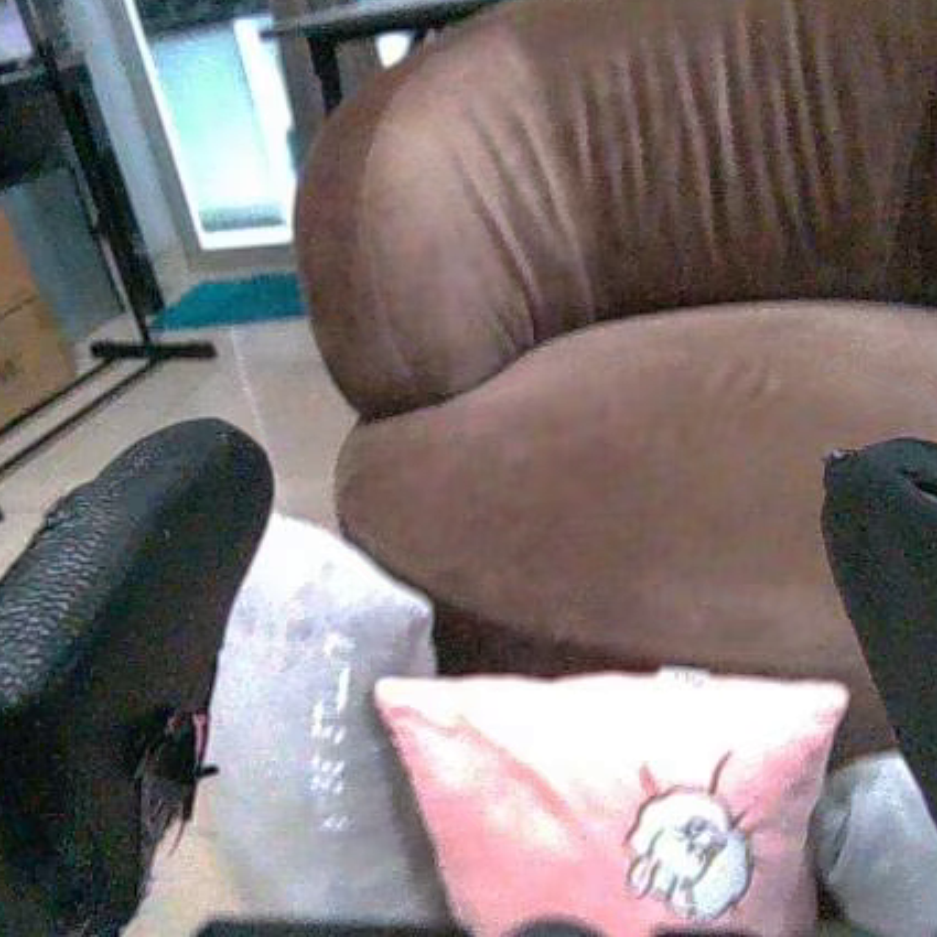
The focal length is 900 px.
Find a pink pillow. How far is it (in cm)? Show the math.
Position in the image: (627, 803)
Opposite edges: (417, 803), (814, 803)
Size in the image = 814 - 417 = 397 px
Physical size: about 24.8 cm
Depth = focal length * physical size / size in the image = 900 * 24.8 / 397 = 56.2 cm
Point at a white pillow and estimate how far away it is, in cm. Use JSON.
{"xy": [311, 717], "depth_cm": 64.9}
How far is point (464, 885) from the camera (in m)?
0.59
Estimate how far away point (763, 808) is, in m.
0.53
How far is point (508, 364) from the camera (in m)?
0.97
